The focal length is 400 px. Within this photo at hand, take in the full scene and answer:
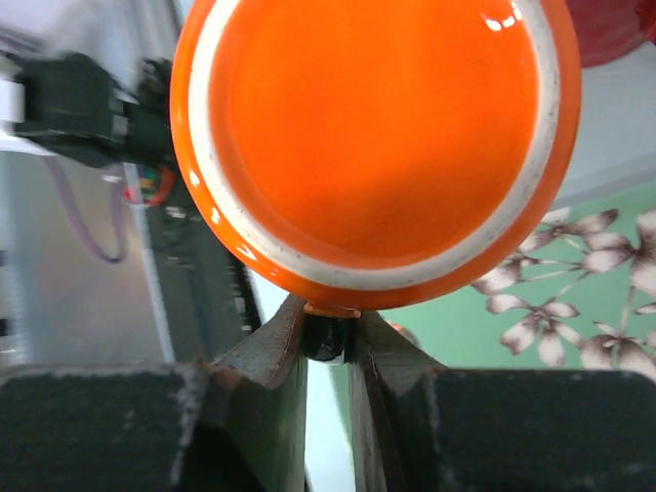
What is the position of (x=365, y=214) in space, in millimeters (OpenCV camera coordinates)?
(8, -8, 93)

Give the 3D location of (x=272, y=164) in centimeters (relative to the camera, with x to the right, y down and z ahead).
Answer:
(-1.4, -2.0, 9.4)

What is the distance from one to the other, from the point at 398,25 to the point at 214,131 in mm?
47

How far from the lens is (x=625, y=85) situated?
0.813 feet

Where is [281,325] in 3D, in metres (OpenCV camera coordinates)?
(-0.013, 0.020, 0.102)

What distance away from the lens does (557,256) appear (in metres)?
0.26

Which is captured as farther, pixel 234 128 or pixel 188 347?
pixel 188 347

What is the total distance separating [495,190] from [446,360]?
9.16 inches

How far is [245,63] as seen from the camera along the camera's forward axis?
91 mm

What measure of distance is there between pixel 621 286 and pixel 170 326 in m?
0.43

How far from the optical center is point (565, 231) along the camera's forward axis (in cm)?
25.9

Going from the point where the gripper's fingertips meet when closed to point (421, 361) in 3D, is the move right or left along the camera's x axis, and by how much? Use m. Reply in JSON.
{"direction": "right", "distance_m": 0.019}

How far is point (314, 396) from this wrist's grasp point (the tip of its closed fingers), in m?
0.24

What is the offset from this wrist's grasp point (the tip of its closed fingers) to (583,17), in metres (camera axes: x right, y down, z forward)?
(0.134, -0.139, 0.060)

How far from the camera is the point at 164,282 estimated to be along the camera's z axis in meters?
0.47

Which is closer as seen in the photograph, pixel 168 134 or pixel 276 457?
pixel 276 457

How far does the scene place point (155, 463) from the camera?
1.18 inches

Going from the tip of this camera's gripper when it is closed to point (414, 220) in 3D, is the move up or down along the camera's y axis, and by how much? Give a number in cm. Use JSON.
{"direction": "up", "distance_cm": 2.3}

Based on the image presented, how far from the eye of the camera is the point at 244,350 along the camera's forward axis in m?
0.09

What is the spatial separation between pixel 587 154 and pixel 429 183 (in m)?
0.22

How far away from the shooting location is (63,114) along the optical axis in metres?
0.33

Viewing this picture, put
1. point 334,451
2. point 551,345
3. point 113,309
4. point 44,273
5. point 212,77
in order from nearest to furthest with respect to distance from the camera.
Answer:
point 212,77 → point 551,345 → point 334,451 → point 113,309 → point 44,273

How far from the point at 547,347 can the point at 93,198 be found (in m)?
0.57

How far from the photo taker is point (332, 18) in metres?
0.09

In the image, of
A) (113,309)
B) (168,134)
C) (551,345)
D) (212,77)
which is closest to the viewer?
(212,77)

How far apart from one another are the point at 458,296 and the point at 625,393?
0.886ft
